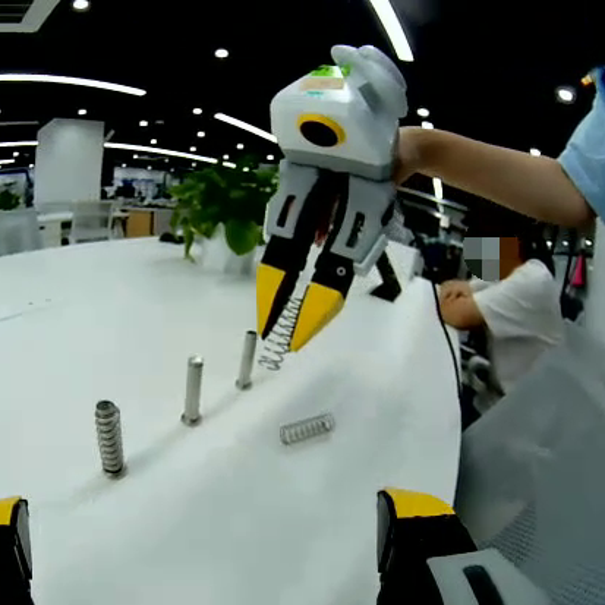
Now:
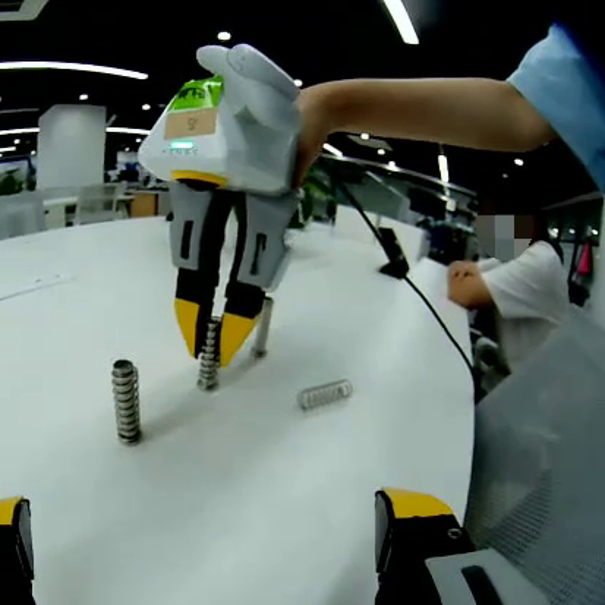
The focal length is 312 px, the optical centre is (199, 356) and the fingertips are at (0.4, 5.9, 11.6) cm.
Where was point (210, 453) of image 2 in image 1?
[190, 488]
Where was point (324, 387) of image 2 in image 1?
[306, 422]
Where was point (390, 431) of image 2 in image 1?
[372, 464]
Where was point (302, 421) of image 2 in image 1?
[284, 455]
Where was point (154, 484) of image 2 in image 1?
[140, 514]
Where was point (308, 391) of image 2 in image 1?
[289, 427]
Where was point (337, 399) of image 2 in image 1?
[319, 434]
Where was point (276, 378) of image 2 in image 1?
[259, 411]
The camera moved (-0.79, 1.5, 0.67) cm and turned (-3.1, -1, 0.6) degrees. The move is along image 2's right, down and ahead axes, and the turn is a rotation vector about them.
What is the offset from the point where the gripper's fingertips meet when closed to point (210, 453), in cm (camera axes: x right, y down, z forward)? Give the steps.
Same point in image 1: (190, 488)
Lens distortion: too large to triangulate
Depth: about 19.8 cm
Right of the camera: about 0.7 cm
Down from the camera: about 6.4 cm
Offset = (right, down, depth) - fingertips = (0.7, 6.4, 19.8) - (0.4, 5.9, 11.6) = (0.3, 0.5, 8.2) cm
Between the fingers? no
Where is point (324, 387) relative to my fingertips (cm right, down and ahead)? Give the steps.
Same point in image 1: (306, 422)
Lens distortion: too large to triangulate
Depth: about 24.8 cm
Right of the camera: about 10.6 cm
Down from the camera: about 2.6 cm
Offset = (right, down, depth) - fingertips = (10.6, 2.6, 24.8) - (0.4, 5.9, 11.6) = (10.2, -3.3, 13.2) cm
Between the fingers? no
